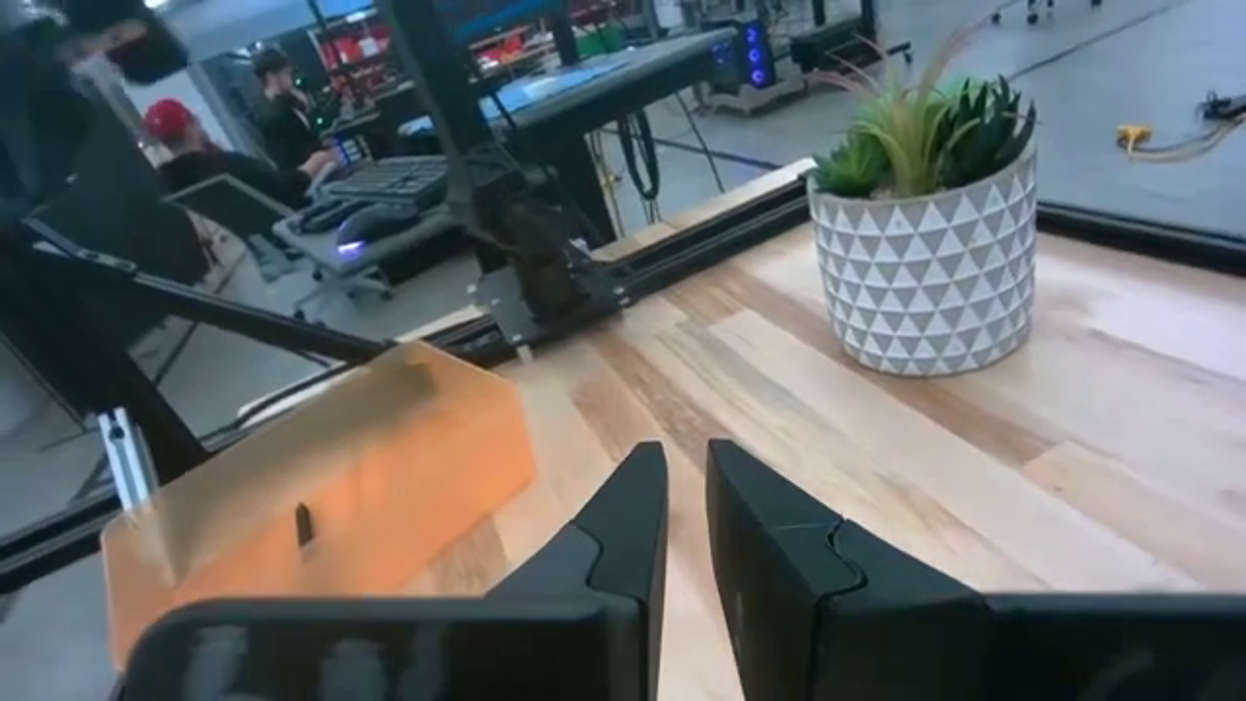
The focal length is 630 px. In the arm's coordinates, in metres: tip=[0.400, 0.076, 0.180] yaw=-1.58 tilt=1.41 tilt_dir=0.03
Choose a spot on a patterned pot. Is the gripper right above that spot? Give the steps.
Patterned pot: pixel (927, 256)
Where the gripper would land: below the picture
Error right in the picture ≈ 0.143 m
Error up in the picture ≈ 0.258 m
Picture right, in the arm's axes = (cos(yaw), sin(yaw)) = (cos(-1.58), sin(-1.58)) = (-0.009, -1.000)
Picture up, in the arm's axes = (-sin(yaw), cos(yaw)) = (1.000, -0.009)
Move = error right · picture right + error up · picture up = 0.143 · (-0.009, -1.000) + 0.258 · (1.000, -0.009) = (0.257, -0.145) m
Goal = tip + move = (0.400, 0.076) + (0.257, -0.145) = (0.657, -0.069) m
Distance to move = √(0.257² + (-0.145)²) = 0.295 m
Lined up (within 0.02 m)? 0.295 ≥ 0.02, so no
